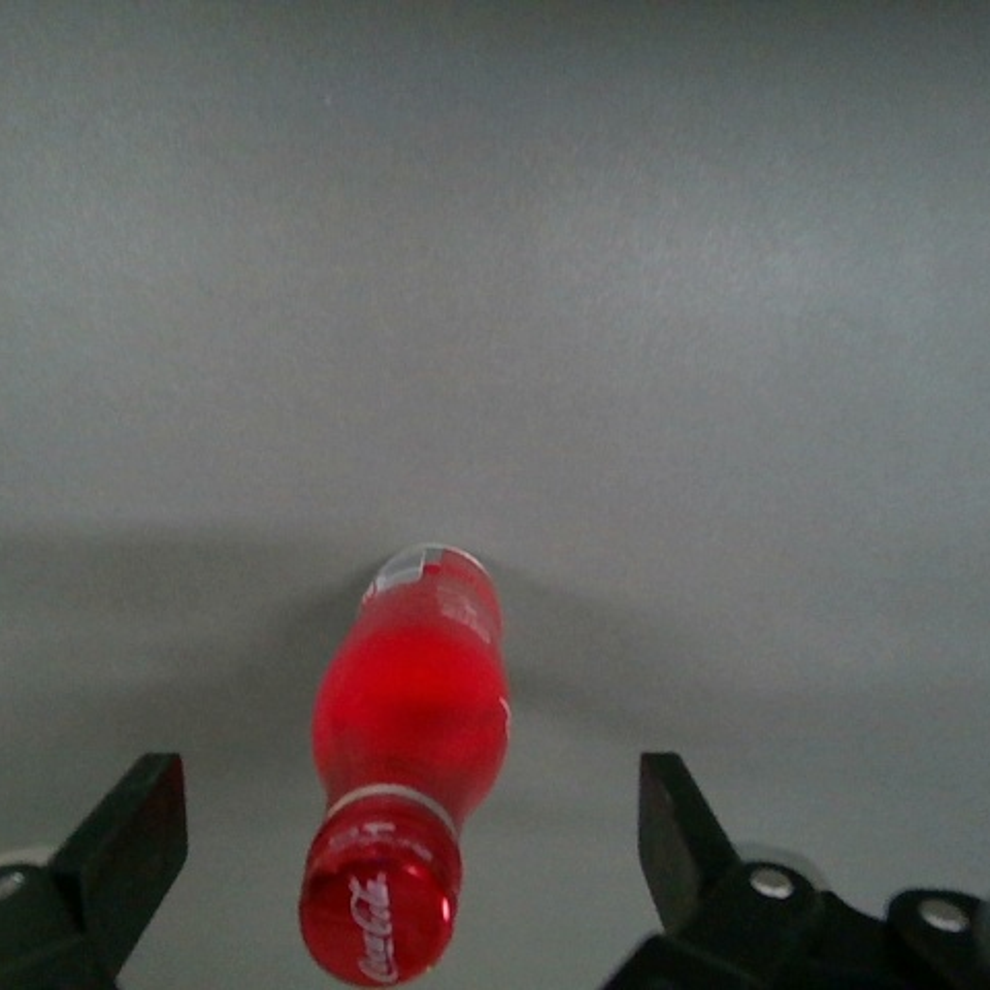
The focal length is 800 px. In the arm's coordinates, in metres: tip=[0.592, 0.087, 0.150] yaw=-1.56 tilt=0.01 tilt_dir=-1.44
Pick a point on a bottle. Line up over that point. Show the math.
Bottle: pixel (407, 712)
Going straight down, the gripper lands at: (402, 769)
Error right in the image ~ 0.000 m
Error up in the image ~ 0.003 m
Image right, in the arm's axes = (cos(yaw), sin(yaw)) = (cos(-1.56), sin(-1.56)) = (0.011, -1.000)
Image up, in the arm's axes = (-sin(yaw), cos(yaw)) = (1.000, 0.011)
Move = error right * image right + error up * image up = 0.000 * (0.011, -1.000) + 0.003 * (1.000, 0.011) = (0.003, 0.000) m
New position = tip + move = (0.592, 0.087) + (0.003, 0.000) = (0.595, 0.087) m
Length of the move = sqrt(0.003**2 + 0.000**2) = 0.003 m
Lined up before the move (within 0.02 m)? 0.003 < 0.02, so yes
